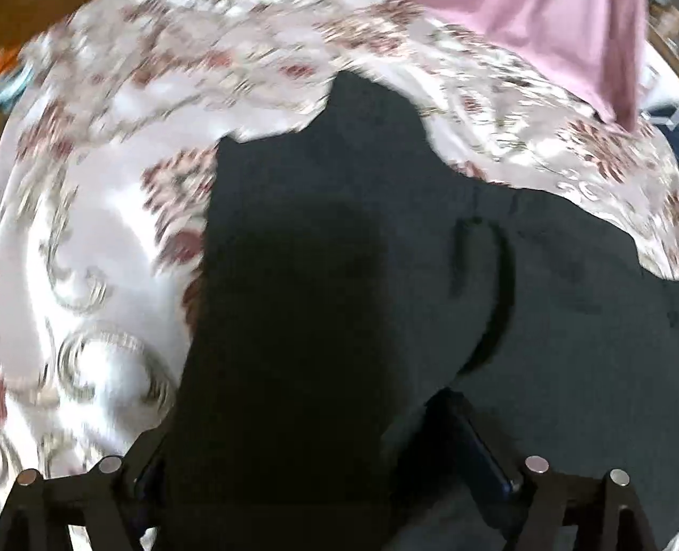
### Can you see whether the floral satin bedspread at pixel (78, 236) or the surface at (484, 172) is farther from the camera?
It would be the surface at (484, 172).

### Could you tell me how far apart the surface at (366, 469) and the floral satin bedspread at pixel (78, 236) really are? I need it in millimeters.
approx 191 mm

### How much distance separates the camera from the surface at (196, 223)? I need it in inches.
Roughly 6.5 in.

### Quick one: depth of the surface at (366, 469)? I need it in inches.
Roughly 3.0 in.

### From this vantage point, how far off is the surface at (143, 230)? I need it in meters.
The depth is 0.160 m.

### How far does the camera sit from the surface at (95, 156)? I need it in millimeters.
I'd estimate 181 mm.

